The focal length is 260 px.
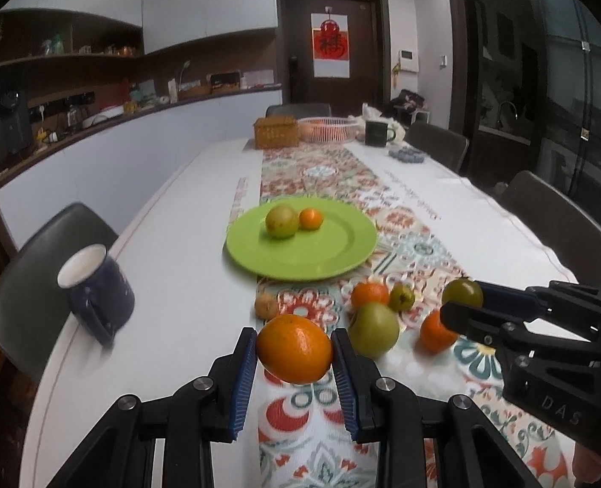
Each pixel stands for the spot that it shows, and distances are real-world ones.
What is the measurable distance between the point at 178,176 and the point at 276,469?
31.40 inches

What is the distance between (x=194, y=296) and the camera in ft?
0.999

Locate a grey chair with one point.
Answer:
[42,252]

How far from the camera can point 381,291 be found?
25.5cm

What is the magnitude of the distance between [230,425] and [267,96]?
80.40 inches

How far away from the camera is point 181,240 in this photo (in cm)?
41.6

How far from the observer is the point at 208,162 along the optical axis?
832 millimetres

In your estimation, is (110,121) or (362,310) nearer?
(362,310)

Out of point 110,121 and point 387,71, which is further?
point 387,71

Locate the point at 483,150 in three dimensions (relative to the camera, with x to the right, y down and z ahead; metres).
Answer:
(1.528, -0.827, 1.708)

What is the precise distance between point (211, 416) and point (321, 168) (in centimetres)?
67.8

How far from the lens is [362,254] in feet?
1.085

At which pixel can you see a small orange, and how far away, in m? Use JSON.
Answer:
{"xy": [310, 218], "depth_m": 0.397}

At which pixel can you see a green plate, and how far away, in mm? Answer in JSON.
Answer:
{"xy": [339, 257], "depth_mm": 342}

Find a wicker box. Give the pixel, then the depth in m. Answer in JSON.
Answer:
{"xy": [276, 131], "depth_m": 0.878}

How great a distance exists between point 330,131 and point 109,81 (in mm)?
1867

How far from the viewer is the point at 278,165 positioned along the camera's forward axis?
0.724 meters

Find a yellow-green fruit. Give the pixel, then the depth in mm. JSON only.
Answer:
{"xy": [282, 221], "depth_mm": 367}

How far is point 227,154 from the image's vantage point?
2.944ft

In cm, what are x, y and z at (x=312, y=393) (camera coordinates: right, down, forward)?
(1.1, 12.9, 19.9)

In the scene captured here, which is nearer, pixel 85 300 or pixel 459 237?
pixel 85 300

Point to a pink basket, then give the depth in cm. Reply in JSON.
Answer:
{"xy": [329, 129], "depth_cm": 91.9}

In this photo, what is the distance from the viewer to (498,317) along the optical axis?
10.0 centimetres
